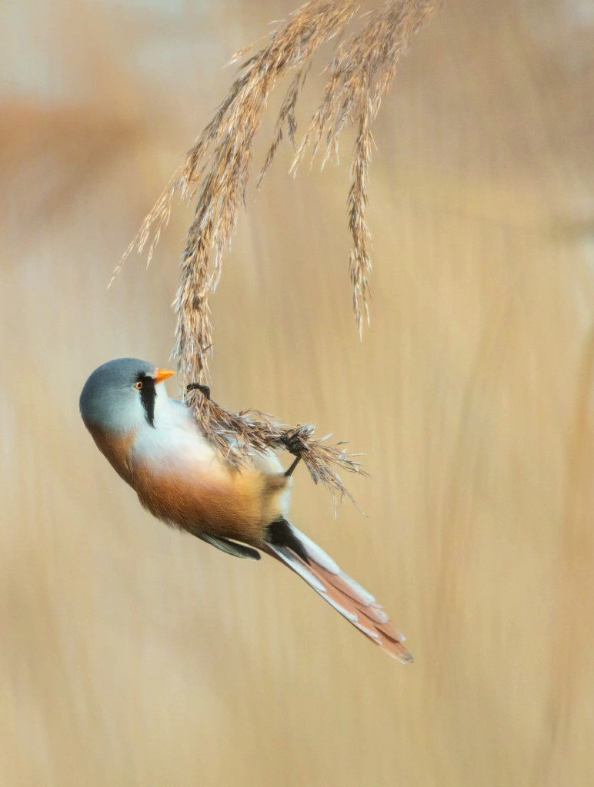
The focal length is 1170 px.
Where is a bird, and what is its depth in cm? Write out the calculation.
Pixel: (215, 488)
Opposite edges: (87, 382), (410, 655)
Apparent size = √((410 − 87)² + (655 − 382)²) = 423 px
True size ≈ 13.8 cm
Distance = focal length × true size ÷ apparent size = 1170 × 13.8 ÷ 423 = 38.2 cm
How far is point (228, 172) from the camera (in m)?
0.406
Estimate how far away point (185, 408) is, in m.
0.379
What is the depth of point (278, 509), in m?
0.389
